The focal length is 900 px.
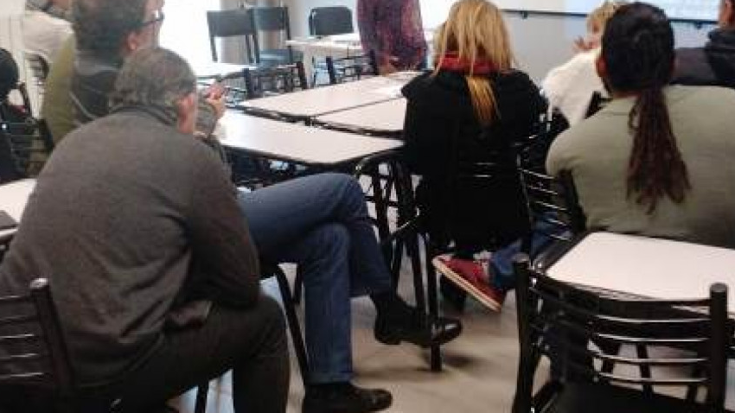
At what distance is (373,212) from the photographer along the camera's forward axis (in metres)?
4.25

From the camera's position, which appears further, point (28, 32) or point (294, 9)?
point (294, 9)

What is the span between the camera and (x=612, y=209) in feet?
6.89

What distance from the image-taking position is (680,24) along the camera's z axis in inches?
202

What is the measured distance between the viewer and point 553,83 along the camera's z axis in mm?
3399

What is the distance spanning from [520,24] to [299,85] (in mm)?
2055

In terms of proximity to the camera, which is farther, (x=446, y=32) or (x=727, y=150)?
(x=446, y=32)

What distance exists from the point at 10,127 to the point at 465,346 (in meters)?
1.84

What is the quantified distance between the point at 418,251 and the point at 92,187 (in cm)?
151

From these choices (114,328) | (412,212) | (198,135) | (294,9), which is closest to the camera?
(114,328)

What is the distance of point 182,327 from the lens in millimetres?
1880

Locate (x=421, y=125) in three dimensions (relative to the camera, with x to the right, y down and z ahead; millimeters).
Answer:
(175, -261, 2900)

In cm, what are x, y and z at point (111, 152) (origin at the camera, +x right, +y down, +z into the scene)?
(-50, -11, 176)

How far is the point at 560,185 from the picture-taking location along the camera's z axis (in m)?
2.23

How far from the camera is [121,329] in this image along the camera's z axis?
1.73 meters

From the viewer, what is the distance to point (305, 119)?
3.42 metres

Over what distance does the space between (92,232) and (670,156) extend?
4.08ft

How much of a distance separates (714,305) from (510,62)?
159cm

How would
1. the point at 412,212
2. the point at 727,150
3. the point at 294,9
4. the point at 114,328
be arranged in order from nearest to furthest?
the point at 114,328, the point at 727,150, the point at 412,212, the point at 294,9

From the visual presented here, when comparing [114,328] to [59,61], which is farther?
[59,61]

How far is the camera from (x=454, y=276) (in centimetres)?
289

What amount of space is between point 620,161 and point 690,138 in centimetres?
17

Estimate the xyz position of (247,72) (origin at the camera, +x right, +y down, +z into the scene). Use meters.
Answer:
(-0.55, -0.62, 4.15)
